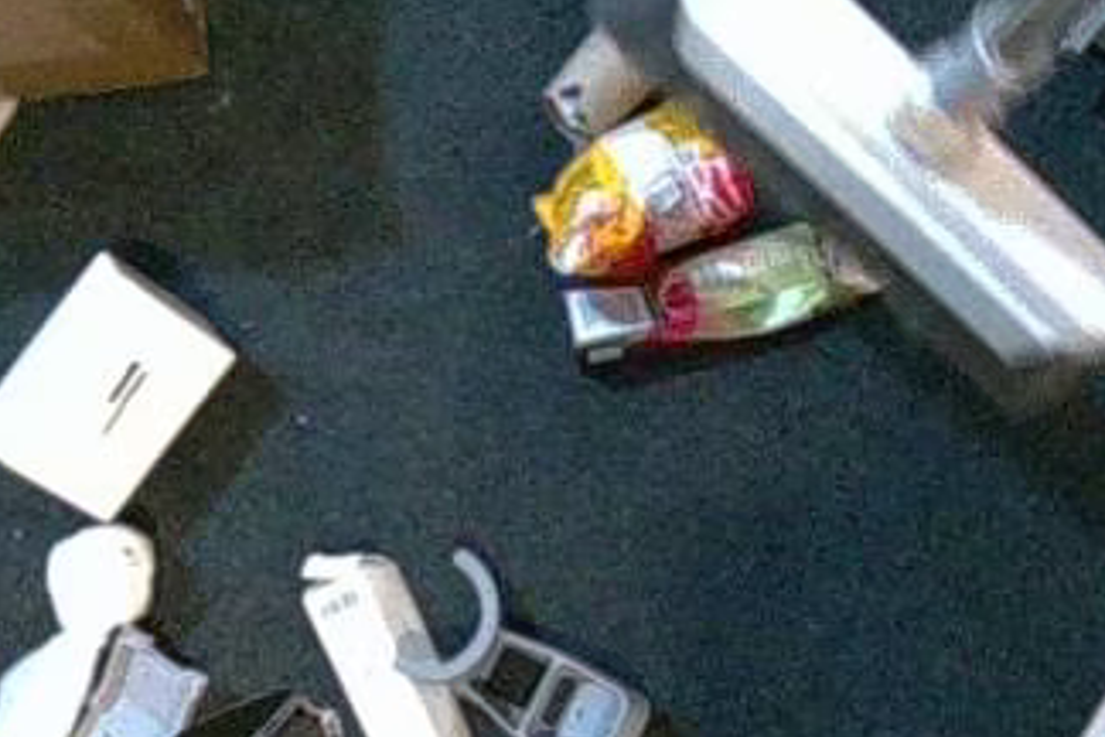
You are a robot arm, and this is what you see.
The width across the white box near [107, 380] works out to 4.2 inches.
